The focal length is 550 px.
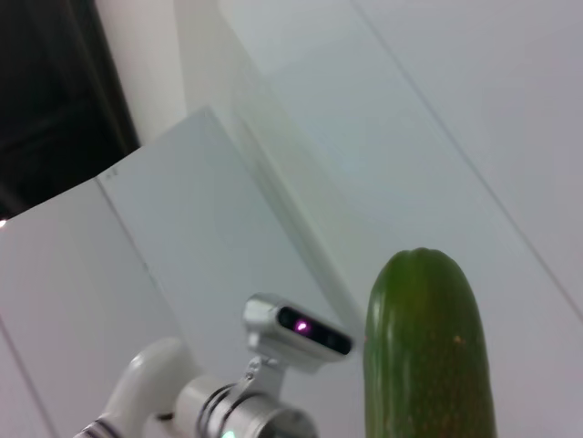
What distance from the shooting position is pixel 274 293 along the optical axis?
130.3 cm

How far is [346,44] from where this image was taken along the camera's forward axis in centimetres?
67.8

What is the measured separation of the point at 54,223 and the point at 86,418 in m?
0.47

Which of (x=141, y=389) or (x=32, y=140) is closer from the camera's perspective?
(x=141, y=389)

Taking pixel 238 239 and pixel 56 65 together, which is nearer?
pixel 238 239

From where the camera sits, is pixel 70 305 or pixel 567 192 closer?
pixel 567 192

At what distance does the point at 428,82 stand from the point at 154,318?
0.96m

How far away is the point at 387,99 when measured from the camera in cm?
67.2

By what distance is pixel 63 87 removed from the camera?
3.62m

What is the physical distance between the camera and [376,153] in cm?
76.7

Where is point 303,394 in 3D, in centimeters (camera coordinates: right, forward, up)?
(1.4, 126.0, -39.5)

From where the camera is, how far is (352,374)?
1250 millimetres

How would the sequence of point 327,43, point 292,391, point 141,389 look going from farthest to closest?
point 292,391, point 327,43, point 141,389

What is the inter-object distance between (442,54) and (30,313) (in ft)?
3.85

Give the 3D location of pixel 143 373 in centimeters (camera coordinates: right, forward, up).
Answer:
(-12.7, 45.8, -12.6)

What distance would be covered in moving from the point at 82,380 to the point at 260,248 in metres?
0.52

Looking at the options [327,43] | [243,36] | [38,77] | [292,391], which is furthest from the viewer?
[38,77]

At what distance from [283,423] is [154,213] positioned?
1075mm

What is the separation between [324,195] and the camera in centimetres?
102.2

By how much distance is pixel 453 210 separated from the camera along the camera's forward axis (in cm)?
67.1

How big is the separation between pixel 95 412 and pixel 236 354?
349 mm

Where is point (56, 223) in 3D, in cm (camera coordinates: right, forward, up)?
(-60.1, 138.3, -0.6)

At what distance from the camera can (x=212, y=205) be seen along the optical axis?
1356 millimetres
